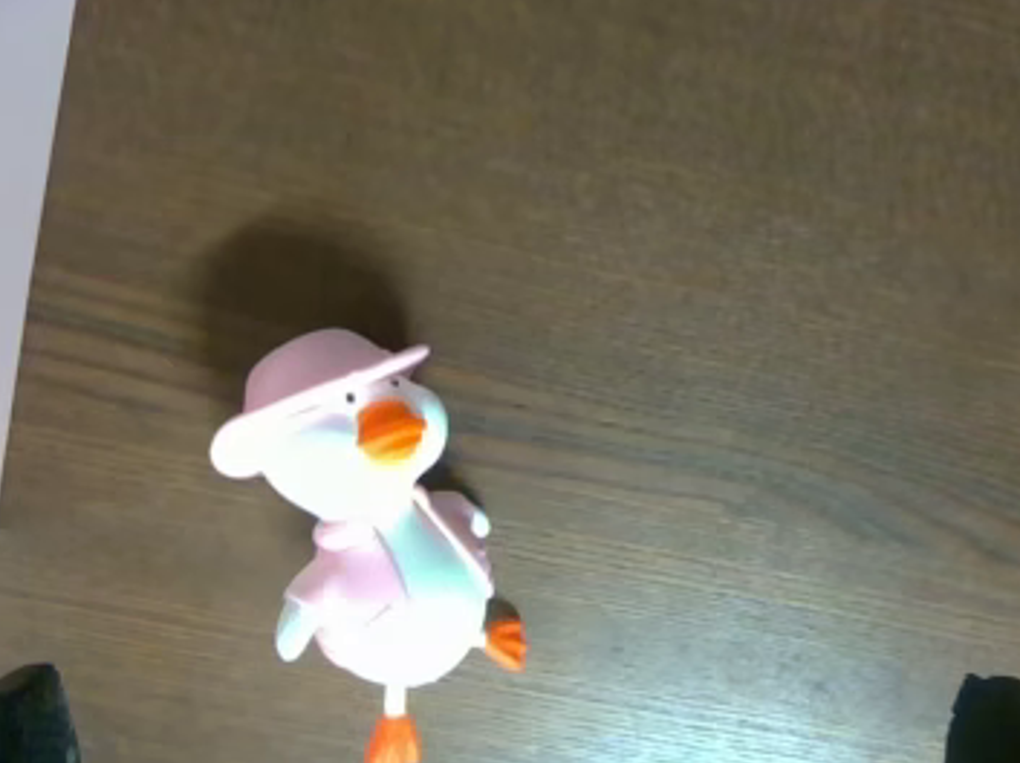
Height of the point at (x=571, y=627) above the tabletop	0.0 cm
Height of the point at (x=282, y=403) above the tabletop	5.3 cm
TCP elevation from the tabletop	20.8 cm
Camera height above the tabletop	29.7 cm
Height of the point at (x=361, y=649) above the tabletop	4.9 cm
